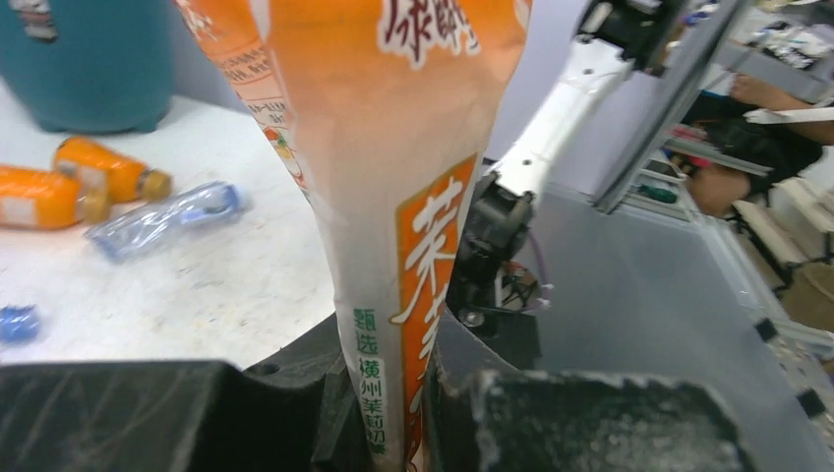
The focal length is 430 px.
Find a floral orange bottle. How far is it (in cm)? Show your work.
Pixel: (47, 202)
Opposite edges: (50, 229), (57, 173)
Size in the image = sqrt((57 - 50)^2 + (229 - 173)^2) = 56 px
True size: about 6.2 cm
Depth = focal length * true size / size in the image = 430 * 6.2 / 56 = 47.6 cm
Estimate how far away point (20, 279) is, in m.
0.43
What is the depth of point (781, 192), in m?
2.30
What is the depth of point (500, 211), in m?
0.46
